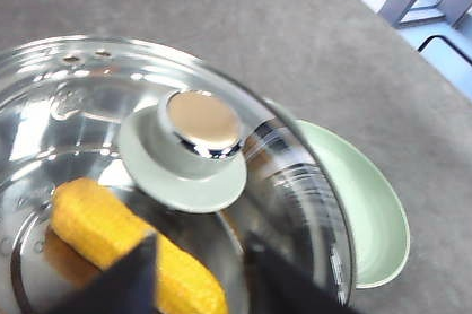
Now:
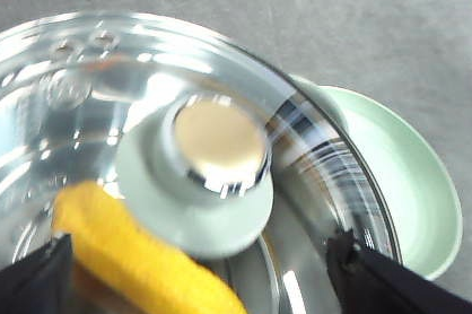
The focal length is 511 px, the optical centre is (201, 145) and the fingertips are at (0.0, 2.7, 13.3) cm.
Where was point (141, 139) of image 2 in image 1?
[139, 124]
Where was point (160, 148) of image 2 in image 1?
[157, 124]
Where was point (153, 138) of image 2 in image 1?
[149, 121]
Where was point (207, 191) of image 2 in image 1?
[195, 154]
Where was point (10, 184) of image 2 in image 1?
[19, 178]
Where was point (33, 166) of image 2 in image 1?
[39, 165]
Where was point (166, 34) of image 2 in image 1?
[155, 58]
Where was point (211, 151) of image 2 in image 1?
[197, 127]
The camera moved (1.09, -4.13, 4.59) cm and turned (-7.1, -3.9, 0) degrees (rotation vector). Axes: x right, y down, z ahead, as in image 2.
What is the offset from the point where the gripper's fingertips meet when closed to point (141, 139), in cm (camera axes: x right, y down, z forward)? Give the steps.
Match in image 1: (139, 124)
Lens distortion: small
Corrected for the turn = (139, 124) rotated by (7.1, 3.9, 0) degrees = (174, 60)
Disparity in y = 60 - 139 = -79 px
Pixels from centre = 60 - 145 = -85 px
Depth = (focal length * move down - pixels from centre * move ahead) / disparity = (511 * (-4.13) - (-85) * 4.59) / (-79) = (-2110.43 - (-390.15)) / (-79) = -1720.28 / (-79) = 21.8 cm
Right of the camera = (x - centre x) * depth / focal length = (141 - 201) * 21.8 / 511 = -2.6 cm
Down from the camera = (y - centre y) * depth / focal length = (139 - 145) * 21.8 / 511 = -0.3 cm
From the fingertips = (right, down, depth) - fingertips = (-2.6, -0.3, 21.8) - (0.0, 2.7, 13.3) = (-2.6, -3.0, 8.5) cm
Between the fingers? no
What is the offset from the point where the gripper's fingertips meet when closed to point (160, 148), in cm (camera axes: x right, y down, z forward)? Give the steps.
Match in image 1: (157, 124)
Lens distortion: small
Corrected for the turn = (157, 124) rotated by (7.1, 3.9, 0) degrees = (192, 60)
Disparity in y = 60 - 148 = -88 px
Pixels from centre = 60 - 145 = -85 px
Depth = (focal length * move down - pixels from centre * move ahead) / disparity = (511 * (-4.13) - (-85) * 4.59) / (-88) = (-2110.43 - (-390.15)) / (-88) = -1720.28 / (-88) = 19.5 cm
Right of the camera = (x - centre x) * depth / focal length = (160 - 201) * 19.5 / 511 = -1.6 cm
Down from the camera = (y - centre y) * depth / focal length = (148 - 145) * 19.5 / 511 = 0.1 cm
From the fingertips = (right, down, depth) - fingertips = (-1.6, 0.1, 19.5) - (0.0, 2.7, 13.3) = (-1.6, -2.6, 6.2) cm
Between the fingers? no
